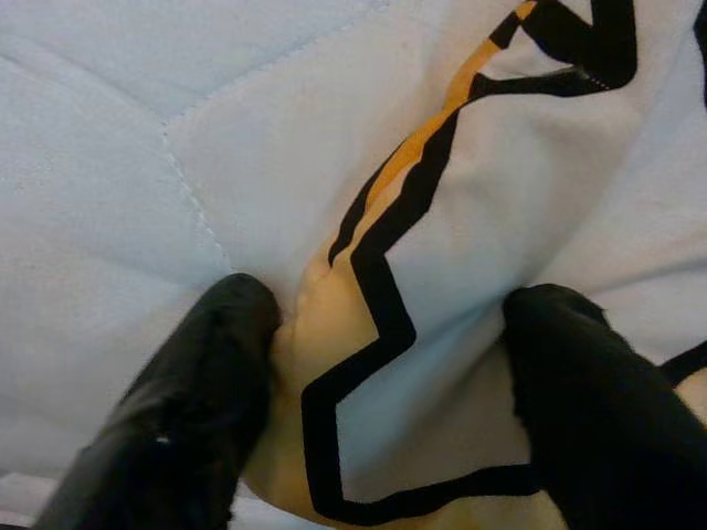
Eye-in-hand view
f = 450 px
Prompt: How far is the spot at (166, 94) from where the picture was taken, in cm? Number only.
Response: 8.6

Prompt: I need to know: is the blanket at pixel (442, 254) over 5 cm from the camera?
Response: yes

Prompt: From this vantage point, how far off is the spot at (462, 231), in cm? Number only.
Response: 8.2

